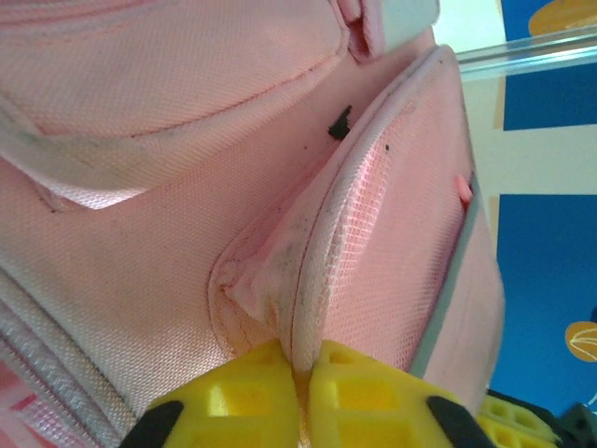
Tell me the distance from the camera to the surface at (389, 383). Around 7.0 centimeters.
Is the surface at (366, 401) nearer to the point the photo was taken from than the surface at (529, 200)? Yes.
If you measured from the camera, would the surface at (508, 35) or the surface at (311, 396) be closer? The surface at (311, 396).
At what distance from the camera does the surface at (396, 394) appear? Around 6.6 centimeters.
